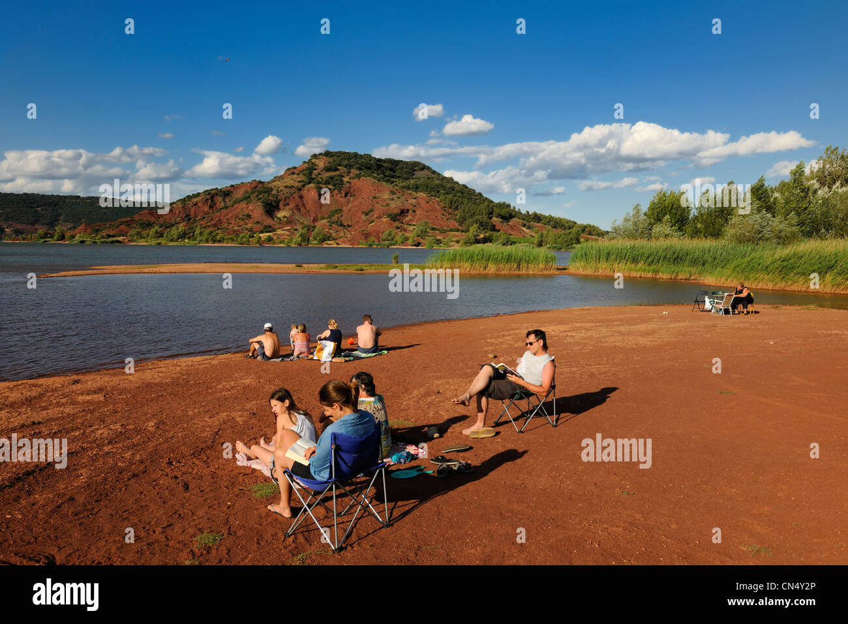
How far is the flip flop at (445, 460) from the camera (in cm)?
625.8
